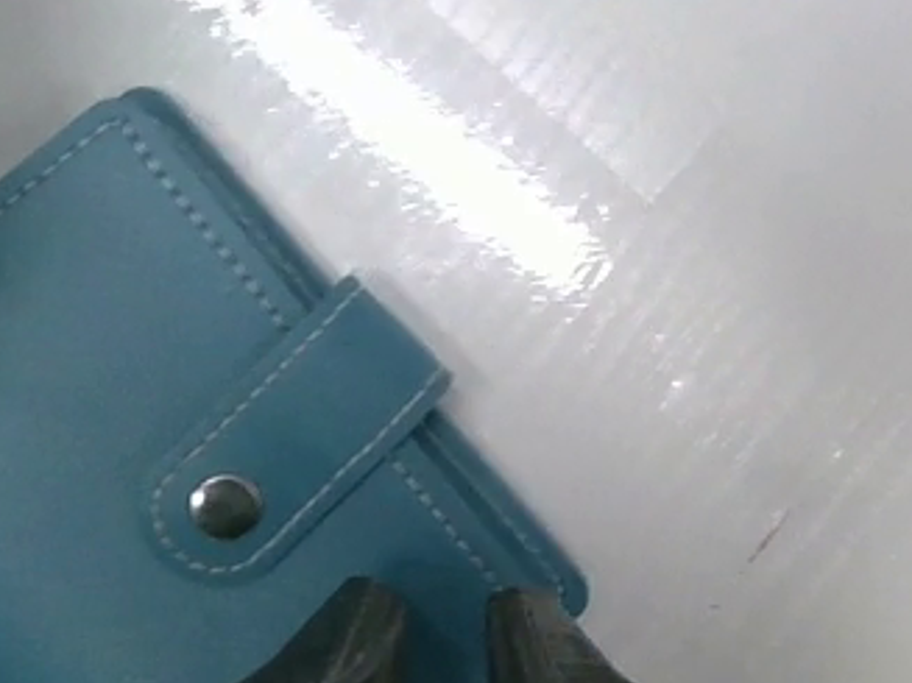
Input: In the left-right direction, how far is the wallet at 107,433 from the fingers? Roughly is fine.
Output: 5 centimetres to the left, approximately.
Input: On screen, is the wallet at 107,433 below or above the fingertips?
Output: The wallet at 107,433 appears above the fingertips in the image.
